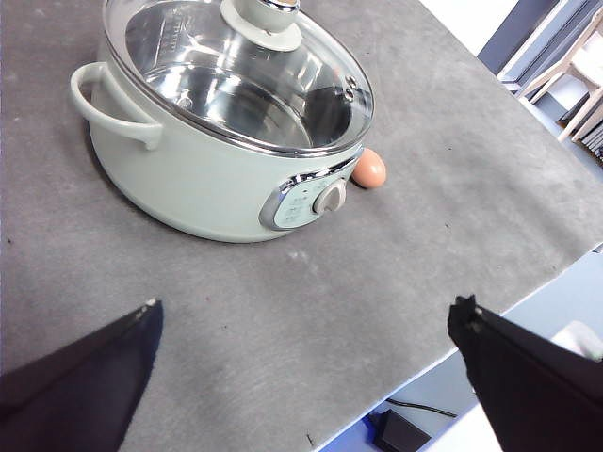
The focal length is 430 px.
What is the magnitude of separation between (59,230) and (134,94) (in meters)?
0.139

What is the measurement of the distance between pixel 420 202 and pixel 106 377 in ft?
1.737

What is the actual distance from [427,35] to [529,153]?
1.215ft

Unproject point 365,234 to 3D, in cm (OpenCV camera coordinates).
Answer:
(6.7, 0.9, 50.4)

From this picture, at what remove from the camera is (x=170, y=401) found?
31.3cm

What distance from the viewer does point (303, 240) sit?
0.459m

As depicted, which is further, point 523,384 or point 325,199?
point 325,199

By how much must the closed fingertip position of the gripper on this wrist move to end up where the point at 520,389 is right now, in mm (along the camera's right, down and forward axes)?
(49, 10, -34)

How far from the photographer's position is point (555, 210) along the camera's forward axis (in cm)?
72.4

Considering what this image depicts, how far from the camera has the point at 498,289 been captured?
0.541m

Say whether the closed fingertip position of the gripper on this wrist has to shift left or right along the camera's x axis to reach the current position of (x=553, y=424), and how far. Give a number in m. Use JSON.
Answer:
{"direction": "right", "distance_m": 0.051}

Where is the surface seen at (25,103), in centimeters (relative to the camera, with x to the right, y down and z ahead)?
(-27.7, -12.1, 42.1)

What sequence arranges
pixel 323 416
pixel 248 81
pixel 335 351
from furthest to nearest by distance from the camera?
pixel 248 81 > pixel 335 351 > pixel 323 416

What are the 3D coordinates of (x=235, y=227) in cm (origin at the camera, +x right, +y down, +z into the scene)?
(-6.4, 0.1, 37.0)

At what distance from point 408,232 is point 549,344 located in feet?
1.456

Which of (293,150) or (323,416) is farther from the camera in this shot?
(323,416)

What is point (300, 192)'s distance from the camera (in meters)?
0.350

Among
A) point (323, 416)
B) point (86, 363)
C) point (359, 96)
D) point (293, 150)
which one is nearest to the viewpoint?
point (86, 363)

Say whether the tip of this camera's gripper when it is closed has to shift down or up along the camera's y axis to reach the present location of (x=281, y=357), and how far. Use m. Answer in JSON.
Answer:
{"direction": "down", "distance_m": 0.086}

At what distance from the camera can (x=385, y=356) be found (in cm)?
41.3

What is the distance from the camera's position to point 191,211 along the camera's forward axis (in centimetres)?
35.3

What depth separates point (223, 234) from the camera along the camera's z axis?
37.8 cm

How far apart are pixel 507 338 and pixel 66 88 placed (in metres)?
0.494

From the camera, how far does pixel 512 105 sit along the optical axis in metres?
0.928

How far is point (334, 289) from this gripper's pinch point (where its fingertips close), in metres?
0.306

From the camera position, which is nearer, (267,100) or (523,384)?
(523,384)

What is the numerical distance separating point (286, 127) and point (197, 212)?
189 millimetres
